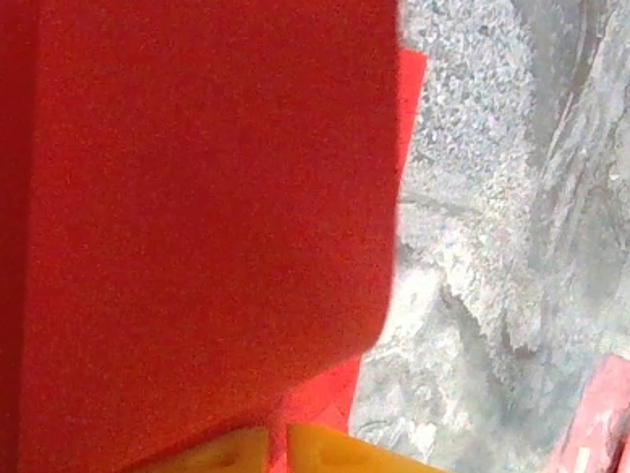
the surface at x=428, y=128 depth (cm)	11.0
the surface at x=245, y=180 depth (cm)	6.8
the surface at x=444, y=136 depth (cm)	11.6
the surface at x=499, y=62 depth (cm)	12.5
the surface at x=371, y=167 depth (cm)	7.5
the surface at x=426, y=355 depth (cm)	13.6
